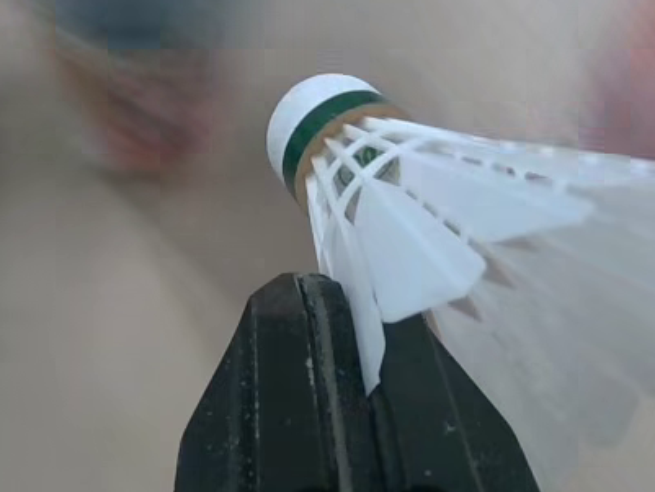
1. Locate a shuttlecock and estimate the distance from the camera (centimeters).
(445, 224), 9 cm
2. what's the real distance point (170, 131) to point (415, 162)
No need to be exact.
~16 cm
